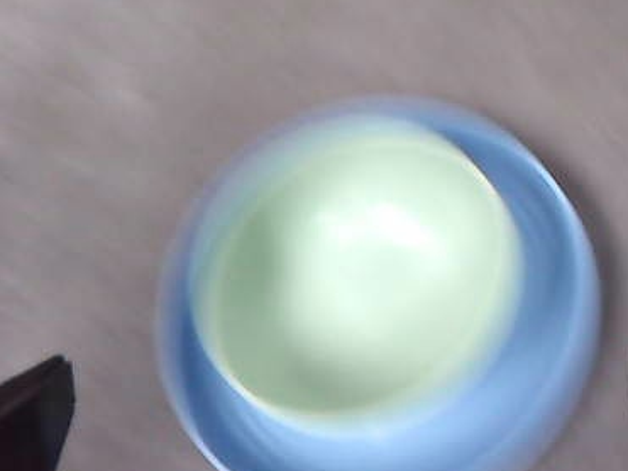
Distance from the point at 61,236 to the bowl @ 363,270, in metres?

I get 0.189 m.

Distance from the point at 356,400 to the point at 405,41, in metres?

I get 0.202 m.

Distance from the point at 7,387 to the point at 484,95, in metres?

I get 0.328 m.

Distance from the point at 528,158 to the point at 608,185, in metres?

I get 0.045 m.

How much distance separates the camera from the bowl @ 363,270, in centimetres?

38.1 cm, roughly.

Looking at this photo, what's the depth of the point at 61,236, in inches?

18.0 in, roughly.

